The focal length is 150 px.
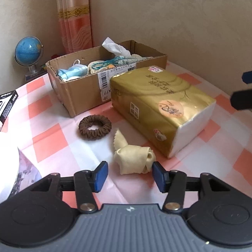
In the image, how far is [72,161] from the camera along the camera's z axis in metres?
0.175

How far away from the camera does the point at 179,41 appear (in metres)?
0.345

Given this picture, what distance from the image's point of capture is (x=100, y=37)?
0.678m

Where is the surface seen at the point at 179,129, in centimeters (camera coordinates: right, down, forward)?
(5.3, 0.3, 13.7)

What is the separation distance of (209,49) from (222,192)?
14.23 inches

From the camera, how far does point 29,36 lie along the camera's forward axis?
0.743 m

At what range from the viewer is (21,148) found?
7.46 inches

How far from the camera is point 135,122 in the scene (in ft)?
0.654

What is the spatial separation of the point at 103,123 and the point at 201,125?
5.50 inches

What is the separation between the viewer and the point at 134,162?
0.140 metres

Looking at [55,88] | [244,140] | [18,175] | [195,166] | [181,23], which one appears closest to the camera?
[18,175]

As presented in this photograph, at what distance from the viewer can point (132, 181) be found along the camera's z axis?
0.515 ft

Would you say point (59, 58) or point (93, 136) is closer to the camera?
point (93, 136)

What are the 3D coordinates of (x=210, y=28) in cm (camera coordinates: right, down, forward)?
(20.4, -24.3, 24.9)

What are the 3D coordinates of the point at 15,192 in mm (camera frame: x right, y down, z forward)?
(-109, 63, 100)

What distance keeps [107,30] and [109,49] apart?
421 mm

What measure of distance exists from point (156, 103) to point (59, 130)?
0.154 metres

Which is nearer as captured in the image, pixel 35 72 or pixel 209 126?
pixel 209 126

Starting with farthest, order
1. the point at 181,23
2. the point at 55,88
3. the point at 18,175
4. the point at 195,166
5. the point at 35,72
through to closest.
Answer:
the point at 35,72, the point at 181,23, the point at 55,88, the point at 195,166, the point at 18,175

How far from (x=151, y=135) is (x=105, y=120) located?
7.2 centimetres

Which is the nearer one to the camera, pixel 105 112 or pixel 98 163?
pixel 98 163

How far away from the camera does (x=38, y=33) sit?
2.545 feet

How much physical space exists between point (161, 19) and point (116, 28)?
266 mm
